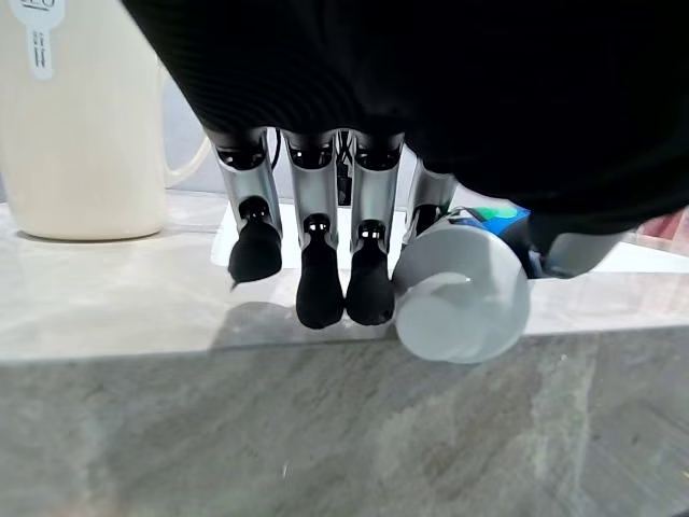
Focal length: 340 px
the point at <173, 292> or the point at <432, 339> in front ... the point at <432, 339>
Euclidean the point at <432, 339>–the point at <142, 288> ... 11.2cm
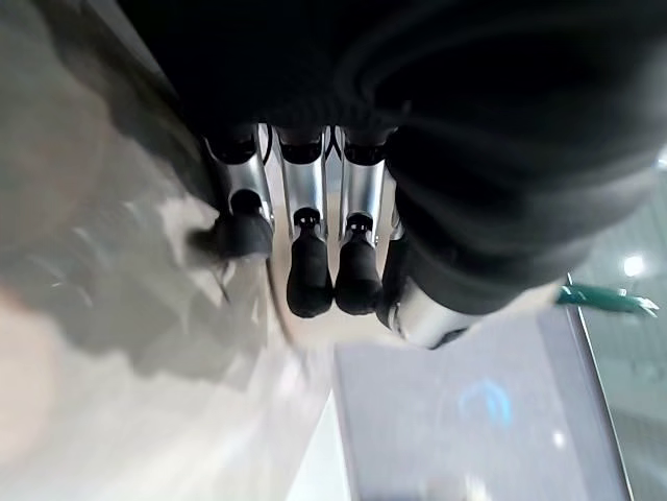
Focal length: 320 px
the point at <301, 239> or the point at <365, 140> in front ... the point at <365, 140>
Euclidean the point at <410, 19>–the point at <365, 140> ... 6.9cm
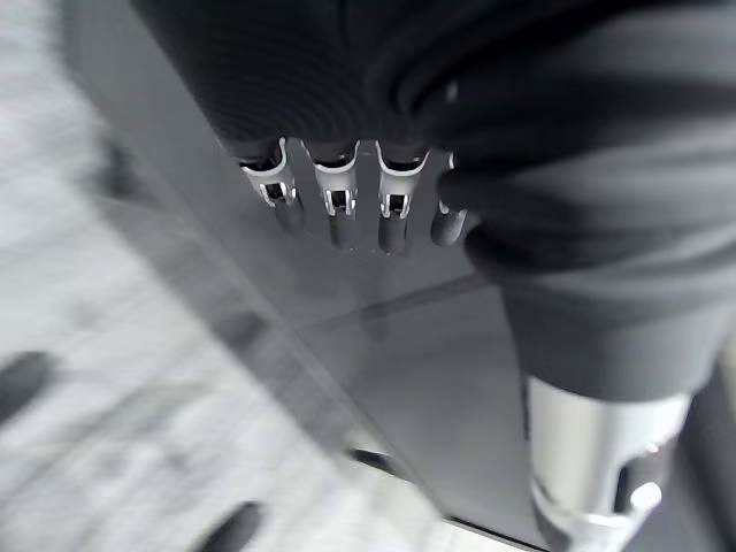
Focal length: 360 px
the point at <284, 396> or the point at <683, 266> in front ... the point at <683, 266>
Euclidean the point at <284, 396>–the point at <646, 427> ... 72.7cm
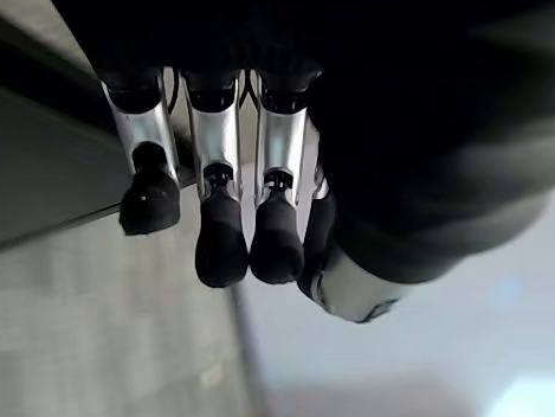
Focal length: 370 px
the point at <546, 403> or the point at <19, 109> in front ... the point at <19, 109>
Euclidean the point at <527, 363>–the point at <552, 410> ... 14.1cm
